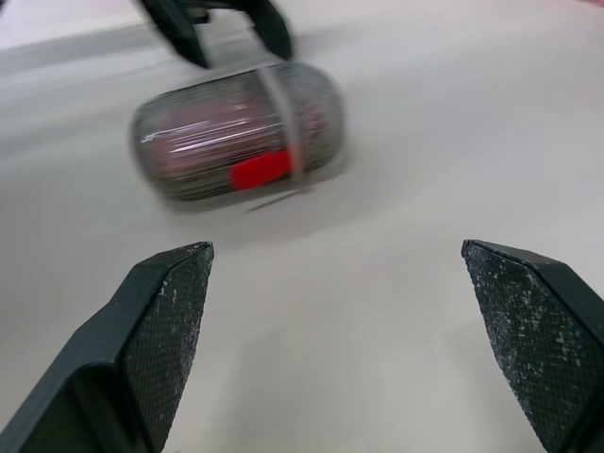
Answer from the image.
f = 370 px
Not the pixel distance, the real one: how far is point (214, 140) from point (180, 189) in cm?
2.9

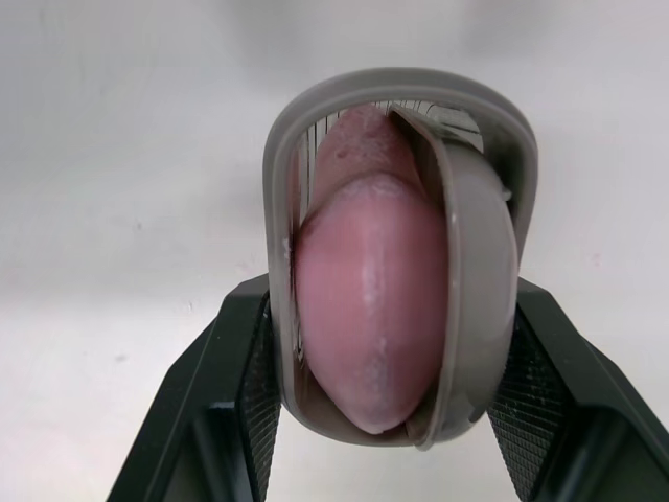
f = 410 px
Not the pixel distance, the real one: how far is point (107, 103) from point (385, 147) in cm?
10.8

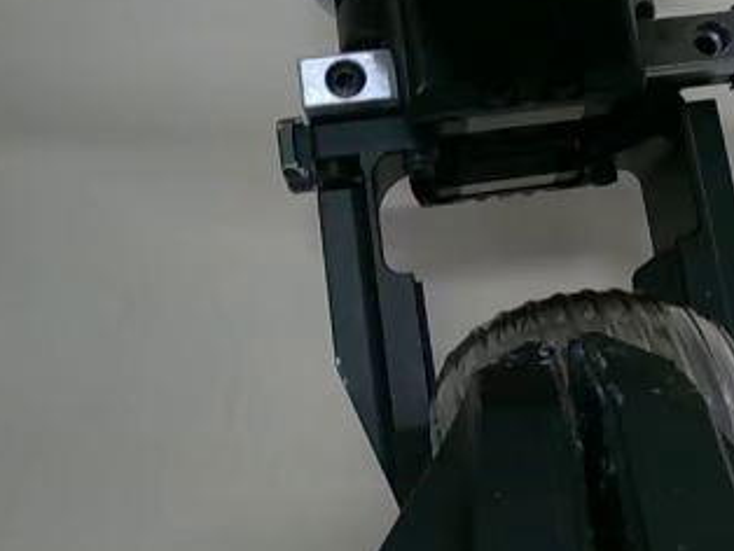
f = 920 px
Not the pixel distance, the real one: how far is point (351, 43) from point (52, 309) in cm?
10.5

